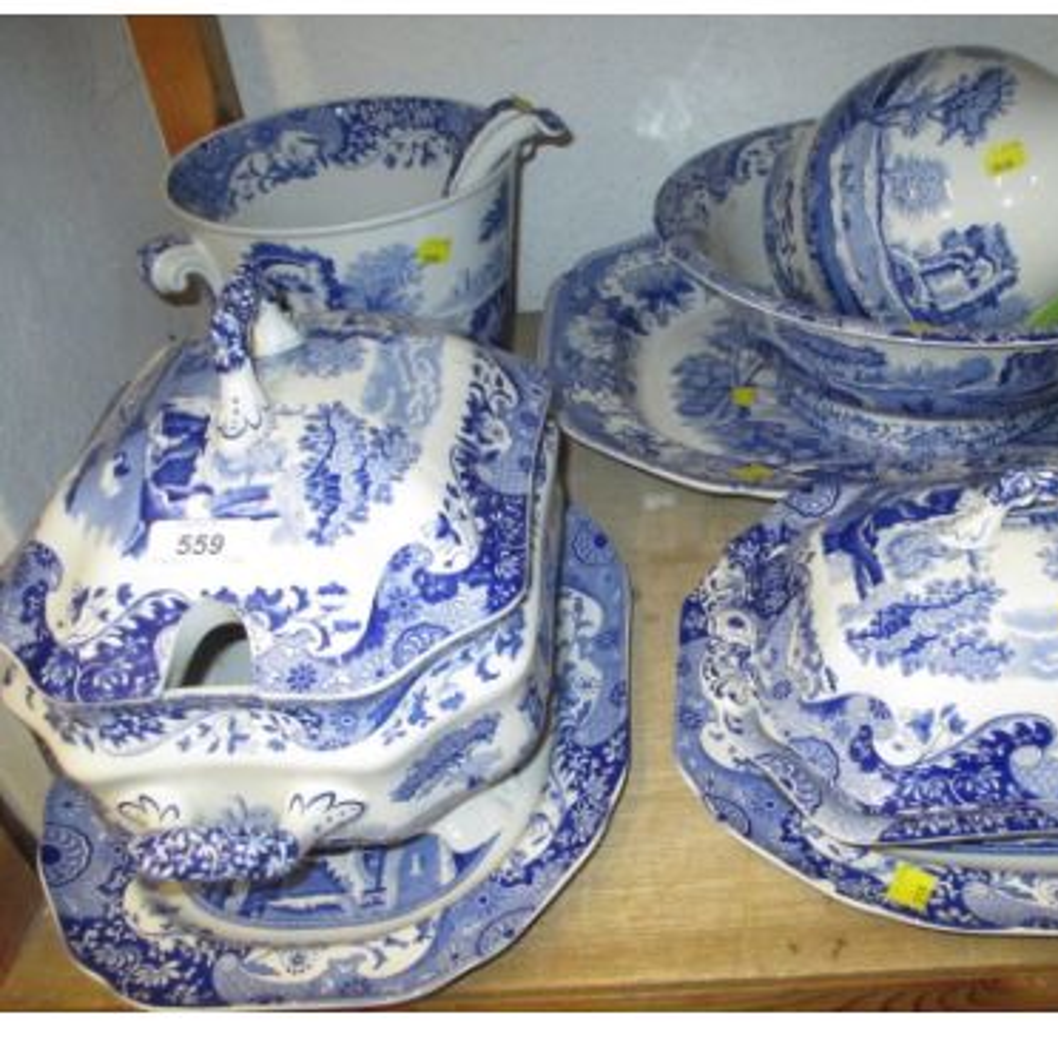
length (the handle on covered dish at (243, 846)): 92 millimeters
the tureen lid at (1011, 610) depth (from camera): 730 millimeters
the handle on covered dish at (243, 846) z-depth: 639 millimeters
